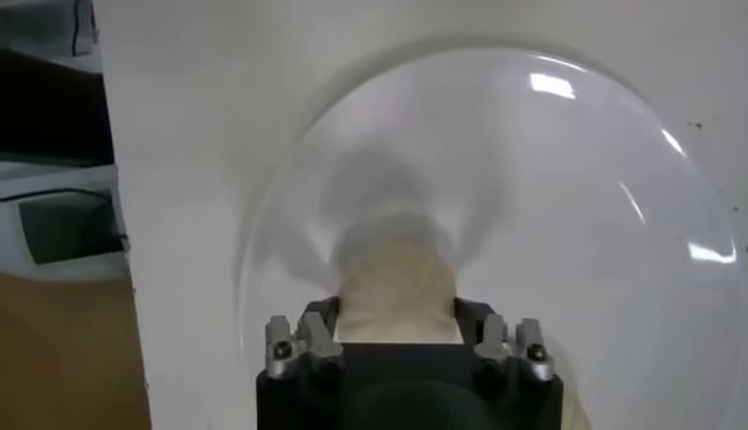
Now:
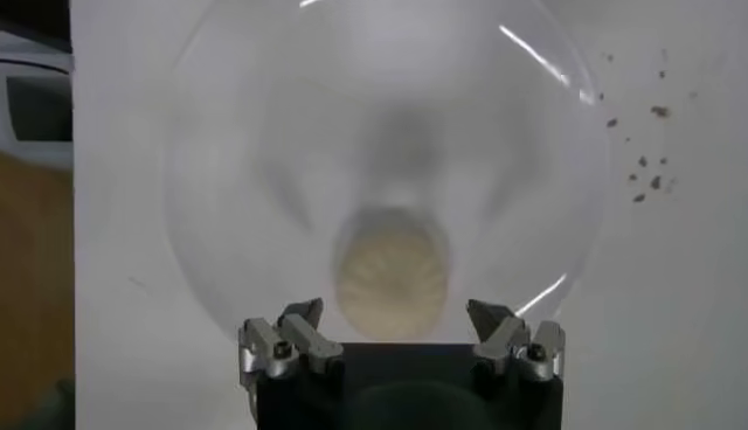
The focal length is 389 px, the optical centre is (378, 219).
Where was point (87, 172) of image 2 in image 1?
[161, 358]
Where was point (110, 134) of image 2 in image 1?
[180, 312]
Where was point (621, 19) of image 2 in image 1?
[700, 82]
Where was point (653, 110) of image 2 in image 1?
out of view
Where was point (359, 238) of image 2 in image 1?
hidden
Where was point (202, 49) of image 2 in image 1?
[274, 209]
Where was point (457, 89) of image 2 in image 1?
[547, 191]
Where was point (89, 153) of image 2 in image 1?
[160, 337]
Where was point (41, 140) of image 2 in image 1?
[61, 258]
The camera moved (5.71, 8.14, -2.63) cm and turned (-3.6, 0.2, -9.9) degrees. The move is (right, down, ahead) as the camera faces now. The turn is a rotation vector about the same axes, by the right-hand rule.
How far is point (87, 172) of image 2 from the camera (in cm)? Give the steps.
Same point in image 1: (161, 358)
Lens distortion: small
Without the rotation = (161, 358) rotated by (3.6, -0.2, 9.9) degrees = (145, 293)
Shift in y = 293 - 172 = 121 px
Pixels from centre = 293 - 219 = 74 px
Depth = (focal length × move down - pixels from centre × move ahead) / shift = (389 × 8.14 - 74 × (-2.63)) / 121 = (3166.46 - (-194.62)) / 121 = 3361.08 / 121 = 27.8 cm
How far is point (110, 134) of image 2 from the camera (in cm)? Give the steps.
Same point in image 1: (180, 312)
Lens distortion: small
Without the rotation = (180, 312) rotated by (3.6, -0.2, 9.9) degrees = (169, 252)
Shift in y = 252 - 134 = 118 px
Pixels from centre = 252 - 219 = 33 px
Depth = (focal length × move down - pixels from centre × move ahead) / shift = (389 × 8.14 - 33 × (-2.63)) / 118 = (3166.46 - (-86.79)) / 118 = 3253.25 / 118 = 27.6 cm
